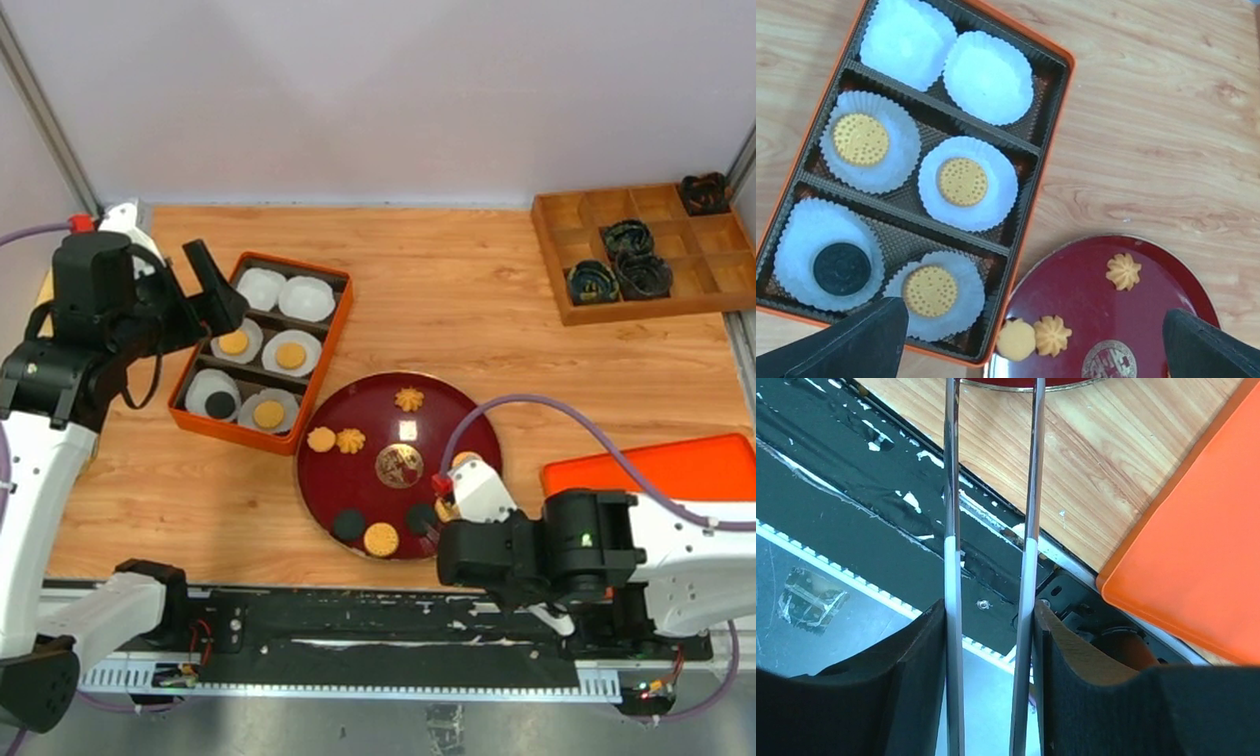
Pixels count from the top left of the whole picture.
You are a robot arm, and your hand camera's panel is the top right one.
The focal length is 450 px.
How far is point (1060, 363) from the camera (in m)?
0.468
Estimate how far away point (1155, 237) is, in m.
0.540
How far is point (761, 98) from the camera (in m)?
0.385
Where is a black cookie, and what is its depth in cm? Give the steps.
Position in the image: (841, 268)
Opposite edges: (842, 243), (842, 295)
Apparent size = 295 − 243 = 52 px
Real size ≈ 4.5 cm
Depth = focal length × real size ÷ apparent size = 450 × 4.5 ÷ 52 = 38.9 cm
